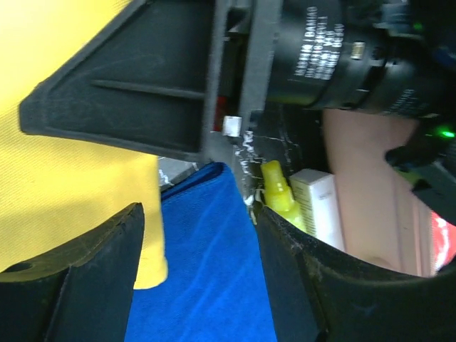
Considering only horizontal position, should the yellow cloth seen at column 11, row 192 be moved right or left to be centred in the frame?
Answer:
Right
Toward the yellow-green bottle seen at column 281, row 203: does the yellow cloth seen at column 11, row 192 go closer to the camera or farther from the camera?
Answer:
Farther
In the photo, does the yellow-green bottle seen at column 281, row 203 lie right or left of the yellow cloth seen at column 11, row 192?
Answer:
Right
